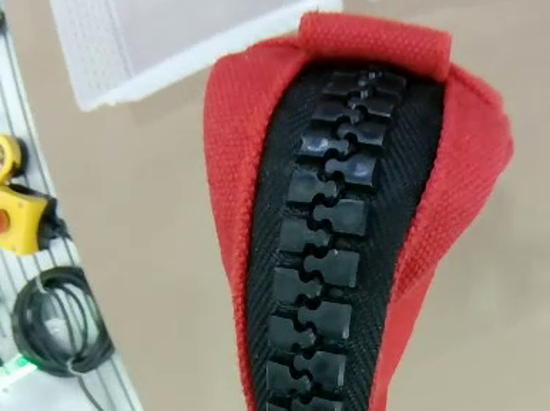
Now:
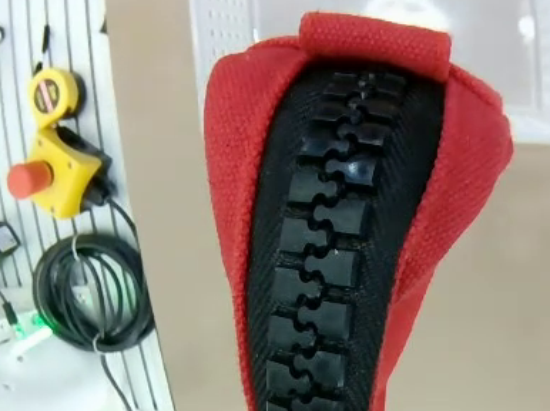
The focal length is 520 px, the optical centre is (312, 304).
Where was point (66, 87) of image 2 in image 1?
[9, 146]
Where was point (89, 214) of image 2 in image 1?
[47, 251]
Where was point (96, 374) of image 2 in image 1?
[79, 400]
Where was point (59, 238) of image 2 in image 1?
[27, 279]
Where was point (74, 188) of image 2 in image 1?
[28, 225]
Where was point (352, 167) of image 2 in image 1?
moved
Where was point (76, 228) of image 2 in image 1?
[39, 265]
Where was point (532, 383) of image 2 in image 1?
hidden
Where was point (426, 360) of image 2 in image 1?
hidden
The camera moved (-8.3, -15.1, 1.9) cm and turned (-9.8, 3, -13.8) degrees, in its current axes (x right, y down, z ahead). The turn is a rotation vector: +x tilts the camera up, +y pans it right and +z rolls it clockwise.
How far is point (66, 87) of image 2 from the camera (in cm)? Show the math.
Same point in image 1: (9, 146)
Lens distortion: too large to triangulate
Estimated depth: about 46.8 cm
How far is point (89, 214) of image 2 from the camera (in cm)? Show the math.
Same point in image 1: (47, 251)
Lens distortion: too large to triangulate
Estimated depth: about 56.0 cm
